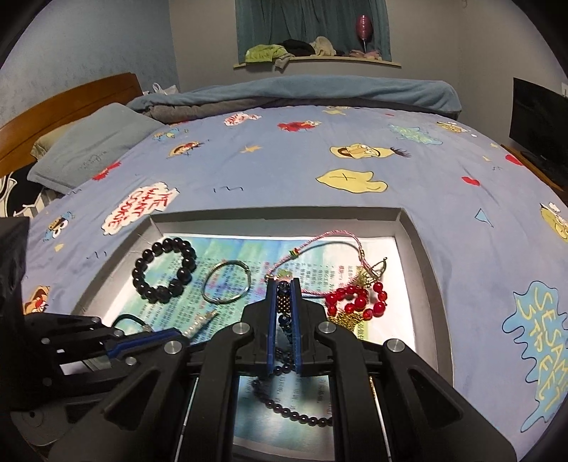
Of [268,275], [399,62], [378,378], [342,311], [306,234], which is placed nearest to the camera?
[378,378]

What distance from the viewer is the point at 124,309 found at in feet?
0.563

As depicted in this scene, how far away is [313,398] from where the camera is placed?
0.104m

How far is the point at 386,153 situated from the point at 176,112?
1.074 metres

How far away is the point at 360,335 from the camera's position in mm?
131

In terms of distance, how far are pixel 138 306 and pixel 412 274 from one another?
0.249 metres

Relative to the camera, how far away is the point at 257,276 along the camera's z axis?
0.622 feet

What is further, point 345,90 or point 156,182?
point 345,90

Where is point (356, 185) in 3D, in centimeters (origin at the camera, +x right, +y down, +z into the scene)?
(10.3, -6.5, 28.3)

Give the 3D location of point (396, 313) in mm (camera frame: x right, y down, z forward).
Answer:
(85, 59, 137)

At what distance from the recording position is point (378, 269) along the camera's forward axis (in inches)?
6.70

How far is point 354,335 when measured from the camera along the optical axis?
73 mm

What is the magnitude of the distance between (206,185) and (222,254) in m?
0.184

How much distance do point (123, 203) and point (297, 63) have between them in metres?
2.052

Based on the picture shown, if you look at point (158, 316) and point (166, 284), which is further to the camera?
point (166, 284)

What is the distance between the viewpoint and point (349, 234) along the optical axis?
19.4cm

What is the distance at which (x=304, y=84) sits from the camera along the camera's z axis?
85.6cm
